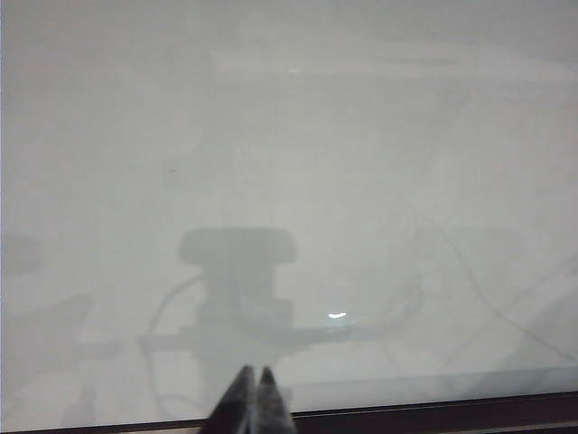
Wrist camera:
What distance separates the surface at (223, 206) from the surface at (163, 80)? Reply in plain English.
approx 99 millimeters

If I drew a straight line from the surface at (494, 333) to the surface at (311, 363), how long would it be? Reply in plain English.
Around 160 millimeters, point to point.

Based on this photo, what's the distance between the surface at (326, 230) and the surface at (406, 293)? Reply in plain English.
Best guess: 85 millimeters.

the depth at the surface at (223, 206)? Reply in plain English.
Around 309 millimeters.

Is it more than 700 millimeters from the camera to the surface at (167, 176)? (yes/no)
No

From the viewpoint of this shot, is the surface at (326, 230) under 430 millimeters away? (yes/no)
Yes

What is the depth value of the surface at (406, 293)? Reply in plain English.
It's about 334 millimeters away.

